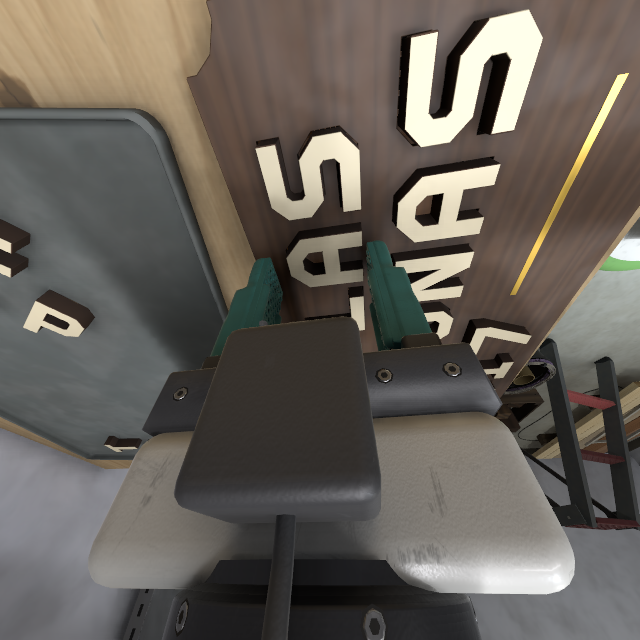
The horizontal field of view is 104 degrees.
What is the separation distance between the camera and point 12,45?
114 millimetres

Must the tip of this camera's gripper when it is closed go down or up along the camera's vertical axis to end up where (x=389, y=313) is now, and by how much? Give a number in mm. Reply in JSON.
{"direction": "down", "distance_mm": 29}

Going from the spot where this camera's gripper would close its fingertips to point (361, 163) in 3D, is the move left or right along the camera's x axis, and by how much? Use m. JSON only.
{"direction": "right", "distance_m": 0.021}

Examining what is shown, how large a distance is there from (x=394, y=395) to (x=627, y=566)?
3.82 metres

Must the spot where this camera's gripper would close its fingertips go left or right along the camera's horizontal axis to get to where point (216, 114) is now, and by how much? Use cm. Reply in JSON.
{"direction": "left", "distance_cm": 4.9}

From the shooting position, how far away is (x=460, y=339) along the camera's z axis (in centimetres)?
22.5

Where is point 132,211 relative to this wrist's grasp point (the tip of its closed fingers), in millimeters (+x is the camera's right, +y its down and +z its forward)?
(-123, -39, 7)

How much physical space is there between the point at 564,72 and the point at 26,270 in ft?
1.15

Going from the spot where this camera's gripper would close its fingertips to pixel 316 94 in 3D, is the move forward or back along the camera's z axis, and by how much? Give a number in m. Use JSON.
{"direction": "back", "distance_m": 0.045}

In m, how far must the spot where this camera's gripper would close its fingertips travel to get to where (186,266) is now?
0.11

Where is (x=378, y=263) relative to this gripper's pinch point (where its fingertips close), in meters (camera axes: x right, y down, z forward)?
(0.029, 0.003, -0.030)

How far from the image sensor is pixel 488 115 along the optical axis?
0.365 feet

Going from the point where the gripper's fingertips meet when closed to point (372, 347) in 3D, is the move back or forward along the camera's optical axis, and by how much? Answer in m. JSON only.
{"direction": "forward", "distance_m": 0.078}

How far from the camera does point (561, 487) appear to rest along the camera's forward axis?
248.2 cm

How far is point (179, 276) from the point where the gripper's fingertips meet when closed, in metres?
0.12

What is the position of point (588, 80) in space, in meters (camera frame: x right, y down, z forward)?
(0.115, -0.102, 0.106)

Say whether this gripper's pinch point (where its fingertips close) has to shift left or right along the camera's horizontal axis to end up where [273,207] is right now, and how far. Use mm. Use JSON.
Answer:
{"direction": "left", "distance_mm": 26}

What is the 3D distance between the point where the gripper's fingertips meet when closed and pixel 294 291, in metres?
0.04

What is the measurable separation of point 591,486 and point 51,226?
159.25 inches

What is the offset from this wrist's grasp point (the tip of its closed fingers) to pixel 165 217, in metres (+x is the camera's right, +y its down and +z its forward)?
(-0.103, -0.036, 0.010)
